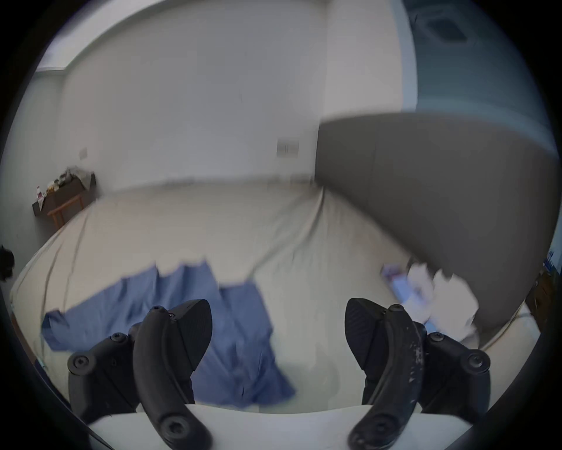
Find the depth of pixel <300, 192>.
107.7 centimetres
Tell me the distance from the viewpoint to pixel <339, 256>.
50.1 centimetres
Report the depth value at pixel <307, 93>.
107.6 centimetres
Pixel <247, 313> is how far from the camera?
31.1 centimetres
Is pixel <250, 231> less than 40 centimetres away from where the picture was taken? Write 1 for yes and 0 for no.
0
